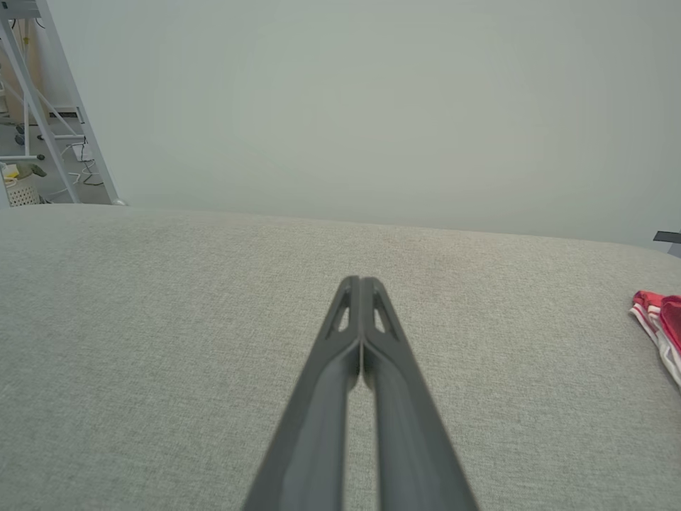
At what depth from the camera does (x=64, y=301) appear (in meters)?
0.331

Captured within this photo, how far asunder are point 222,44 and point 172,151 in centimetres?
25.7

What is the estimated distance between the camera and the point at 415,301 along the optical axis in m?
0.322

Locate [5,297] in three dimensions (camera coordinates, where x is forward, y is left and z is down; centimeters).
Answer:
(33.9, 33.4, 4.2)

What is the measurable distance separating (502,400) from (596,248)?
0.306 meters

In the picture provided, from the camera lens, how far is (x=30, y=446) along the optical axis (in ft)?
0.719

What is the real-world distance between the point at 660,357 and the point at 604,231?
17.39 inches

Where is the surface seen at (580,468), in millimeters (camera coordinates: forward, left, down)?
(201, -145, 129)

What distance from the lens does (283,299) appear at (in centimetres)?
32.6

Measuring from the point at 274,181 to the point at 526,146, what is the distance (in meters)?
0.472

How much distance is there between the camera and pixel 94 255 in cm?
40.0

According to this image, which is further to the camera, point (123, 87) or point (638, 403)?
point (123, 87)

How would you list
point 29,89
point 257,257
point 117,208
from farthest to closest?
1. point 29,89
2. point 117,208
3. point 257,257

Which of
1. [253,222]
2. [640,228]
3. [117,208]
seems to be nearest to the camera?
[253,222]

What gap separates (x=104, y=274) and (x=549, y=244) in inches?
20.43

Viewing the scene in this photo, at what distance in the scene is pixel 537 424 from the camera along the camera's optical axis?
0.224 m

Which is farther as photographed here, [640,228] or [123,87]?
[123,87]

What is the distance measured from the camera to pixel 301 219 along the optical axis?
495mm

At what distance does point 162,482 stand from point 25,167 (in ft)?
5.750

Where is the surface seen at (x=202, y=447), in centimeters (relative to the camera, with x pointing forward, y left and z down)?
(21.7, 8.7, 12.1)

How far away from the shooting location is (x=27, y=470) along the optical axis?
20.8 cm

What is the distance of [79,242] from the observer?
0.429 meters

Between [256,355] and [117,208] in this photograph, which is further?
[117,208]
